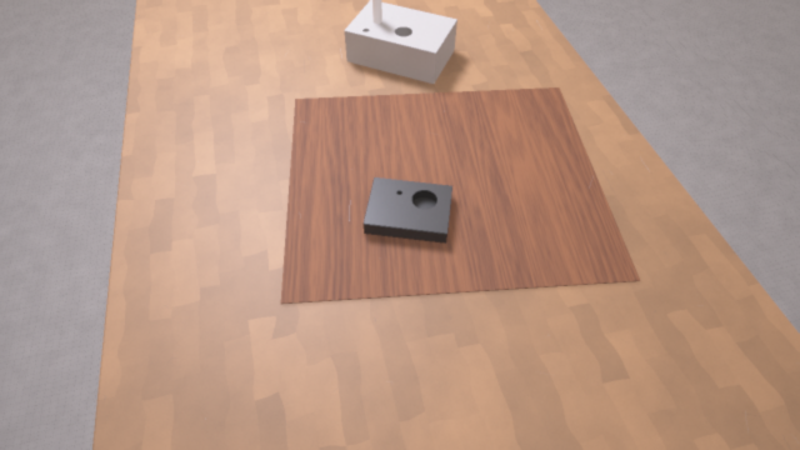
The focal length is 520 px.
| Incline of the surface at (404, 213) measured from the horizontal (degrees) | 0 |
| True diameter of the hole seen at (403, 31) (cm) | 2.2 |
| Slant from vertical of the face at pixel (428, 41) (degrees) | 90 |
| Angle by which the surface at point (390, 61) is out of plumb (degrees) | 0 |
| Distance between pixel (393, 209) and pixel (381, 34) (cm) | 24.8 |
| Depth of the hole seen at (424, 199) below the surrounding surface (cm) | 1.1 |
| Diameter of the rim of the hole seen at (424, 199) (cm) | 2.5 |
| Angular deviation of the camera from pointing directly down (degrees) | 38 |
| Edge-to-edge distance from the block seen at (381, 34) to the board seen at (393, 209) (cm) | 17.6 |
